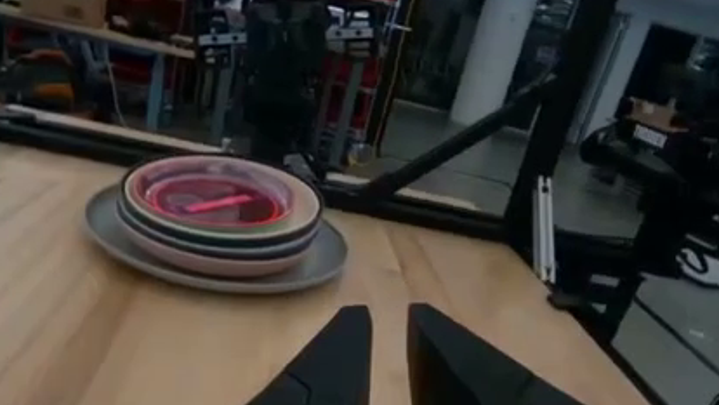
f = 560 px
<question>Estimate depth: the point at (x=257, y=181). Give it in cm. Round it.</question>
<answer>About 61 centimeters</answer>
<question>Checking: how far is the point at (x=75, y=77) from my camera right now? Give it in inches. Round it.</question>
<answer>About 109 inches</answer>
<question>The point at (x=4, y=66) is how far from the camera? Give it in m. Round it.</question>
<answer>About 2.63 meters</answer>
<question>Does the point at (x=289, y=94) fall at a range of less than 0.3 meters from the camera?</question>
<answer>No</answer>
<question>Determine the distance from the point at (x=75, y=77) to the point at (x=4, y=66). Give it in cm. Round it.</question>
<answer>About 31 centimeters</answer>
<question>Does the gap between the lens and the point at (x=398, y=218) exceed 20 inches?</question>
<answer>Yes</answer>
